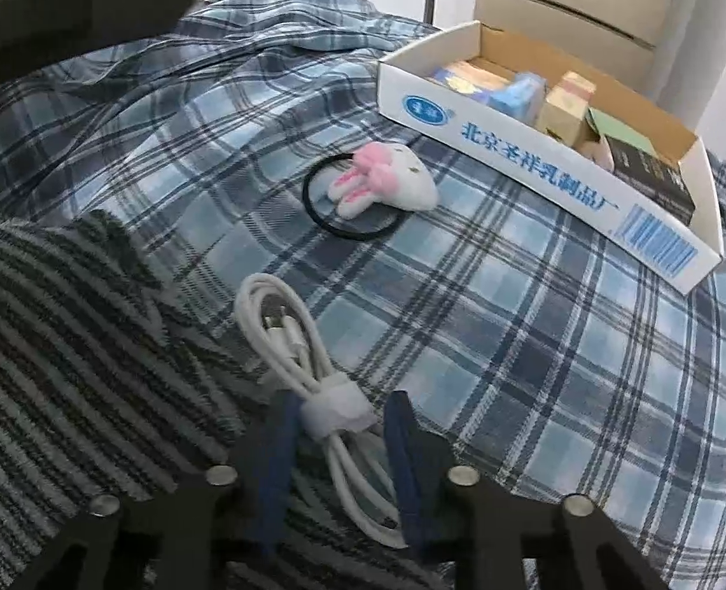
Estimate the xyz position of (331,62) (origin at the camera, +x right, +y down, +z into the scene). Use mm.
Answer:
(-25, -209, 306)

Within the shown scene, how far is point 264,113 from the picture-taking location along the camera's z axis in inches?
9.86

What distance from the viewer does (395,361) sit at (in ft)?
0.501

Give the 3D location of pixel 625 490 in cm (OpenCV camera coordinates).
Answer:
(11.3, 8.1, 12.3)

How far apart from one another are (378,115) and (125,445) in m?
0.239

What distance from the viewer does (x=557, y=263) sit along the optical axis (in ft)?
0.616

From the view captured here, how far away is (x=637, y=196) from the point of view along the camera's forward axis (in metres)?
0.169

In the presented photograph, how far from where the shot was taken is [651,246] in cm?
18.2

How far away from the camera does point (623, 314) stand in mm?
173

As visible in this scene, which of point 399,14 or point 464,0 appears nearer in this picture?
point 464,0

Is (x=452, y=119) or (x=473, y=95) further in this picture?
(x=473, y=95)

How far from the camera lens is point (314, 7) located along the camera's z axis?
352mm

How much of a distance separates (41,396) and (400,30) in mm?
445

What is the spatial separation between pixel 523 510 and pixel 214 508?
0.062m

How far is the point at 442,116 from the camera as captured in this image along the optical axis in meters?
0.218

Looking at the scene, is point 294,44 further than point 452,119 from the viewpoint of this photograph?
Yes

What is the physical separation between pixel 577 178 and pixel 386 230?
0.115 metres

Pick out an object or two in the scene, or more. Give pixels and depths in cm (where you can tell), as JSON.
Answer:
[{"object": "box", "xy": [541, 157], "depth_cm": 19.6}, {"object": "cable", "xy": [296, 348]}, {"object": "bunny", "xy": [388, 182], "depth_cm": 17.6}, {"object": "grey striped cloth", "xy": [70, 335], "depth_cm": 10.9}]
